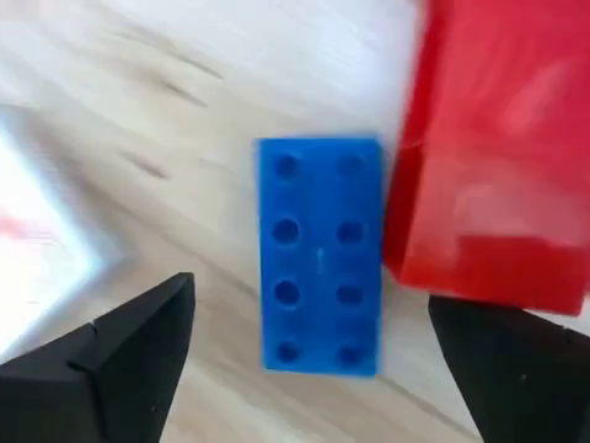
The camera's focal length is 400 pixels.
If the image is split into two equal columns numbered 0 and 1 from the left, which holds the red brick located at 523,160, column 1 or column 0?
column 1
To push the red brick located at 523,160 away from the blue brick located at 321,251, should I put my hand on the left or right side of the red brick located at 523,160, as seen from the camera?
left
